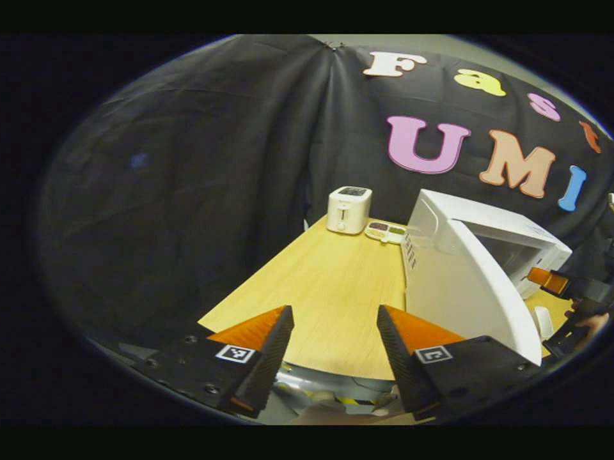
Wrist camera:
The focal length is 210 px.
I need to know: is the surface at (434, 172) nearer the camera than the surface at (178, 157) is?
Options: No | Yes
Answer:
No
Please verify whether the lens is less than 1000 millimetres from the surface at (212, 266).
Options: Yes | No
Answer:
Yes
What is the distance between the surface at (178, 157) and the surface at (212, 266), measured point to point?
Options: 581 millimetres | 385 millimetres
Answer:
385 millimetres
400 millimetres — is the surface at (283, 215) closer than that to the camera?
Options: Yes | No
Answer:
No
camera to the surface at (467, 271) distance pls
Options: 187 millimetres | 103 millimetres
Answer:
187 millimetres
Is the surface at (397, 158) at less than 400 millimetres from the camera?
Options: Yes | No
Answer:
No
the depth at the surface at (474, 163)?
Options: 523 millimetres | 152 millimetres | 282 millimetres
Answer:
523 millimetres
